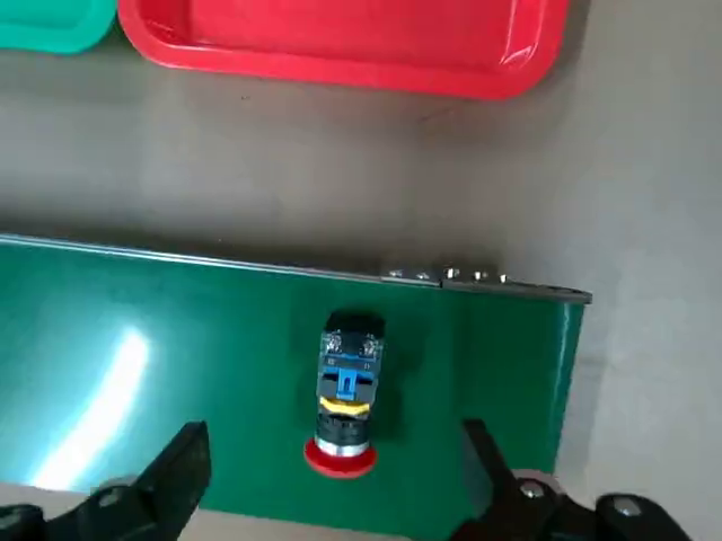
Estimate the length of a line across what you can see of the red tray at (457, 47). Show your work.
Physical span ≈ 24.8 cm
Edge pixels: (138, 49), (558, 49)
Span in the image = 558 − 138 = 420 px
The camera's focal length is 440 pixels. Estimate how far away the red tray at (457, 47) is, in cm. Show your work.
Distance from the camera = focal length × physical span ÷ span in the image = 440 × 24.8 ÷ 420 = 26.0 cm
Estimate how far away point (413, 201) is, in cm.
29.6
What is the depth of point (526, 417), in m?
0.242
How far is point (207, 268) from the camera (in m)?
0.241
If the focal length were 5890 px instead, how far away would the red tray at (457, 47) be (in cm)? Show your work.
Distance from the camera = focal length × physical span ÷ span in the image = 5890 × 24.8 ÷ 420 = 347.8 cm
